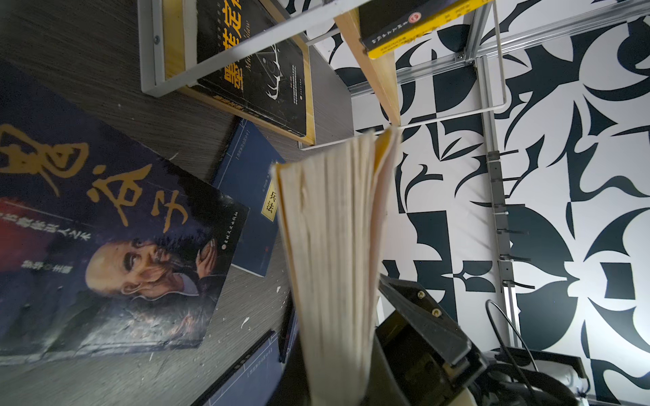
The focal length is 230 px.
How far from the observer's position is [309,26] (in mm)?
148

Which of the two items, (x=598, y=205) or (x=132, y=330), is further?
(x=598, y=205)

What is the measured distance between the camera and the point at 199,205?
23.4 cm

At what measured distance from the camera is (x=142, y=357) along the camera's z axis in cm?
20.2

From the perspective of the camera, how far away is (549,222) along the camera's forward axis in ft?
2.233

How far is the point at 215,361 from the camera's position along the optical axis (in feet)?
0.865

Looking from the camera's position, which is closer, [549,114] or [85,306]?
[85,306]

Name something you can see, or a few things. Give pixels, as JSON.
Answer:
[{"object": "cream pages", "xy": [330, 227]}]

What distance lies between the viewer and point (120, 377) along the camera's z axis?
187 millimetres

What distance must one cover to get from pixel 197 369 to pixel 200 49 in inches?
12.13

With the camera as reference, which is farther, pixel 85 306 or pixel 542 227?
pixel 542 227

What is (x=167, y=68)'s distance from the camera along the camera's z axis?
20.7cm

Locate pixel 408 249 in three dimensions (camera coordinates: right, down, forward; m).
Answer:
(0.289, 0.190, 0.850)

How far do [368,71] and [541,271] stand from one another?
0.827 meters

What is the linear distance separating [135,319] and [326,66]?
685 millimetres

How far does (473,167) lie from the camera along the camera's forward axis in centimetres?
76.6

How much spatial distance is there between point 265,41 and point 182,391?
31.1 centimetres

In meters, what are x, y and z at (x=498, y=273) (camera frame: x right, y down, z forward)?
(0.540, 0.236, 0.734)
